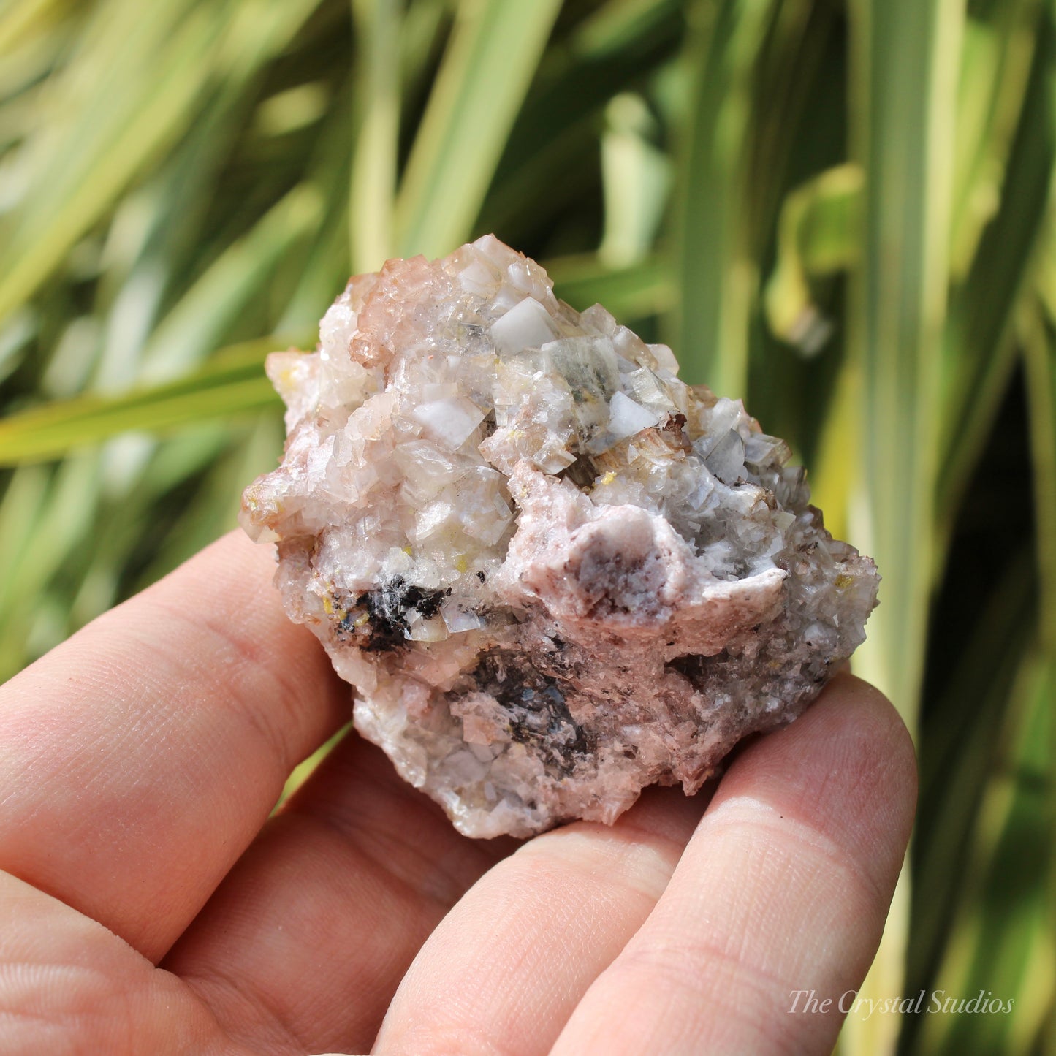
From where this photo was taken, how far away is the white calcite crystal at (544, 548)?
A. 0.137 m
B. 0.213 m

A

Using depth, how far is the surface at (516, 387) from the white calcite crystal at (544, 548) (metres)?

0.016 m

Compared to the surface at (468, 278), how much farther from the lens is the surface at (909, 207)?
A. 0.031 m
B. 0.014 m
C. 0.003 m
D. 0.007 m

A

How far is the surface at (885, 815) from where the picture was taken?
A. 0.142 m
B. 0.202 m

A

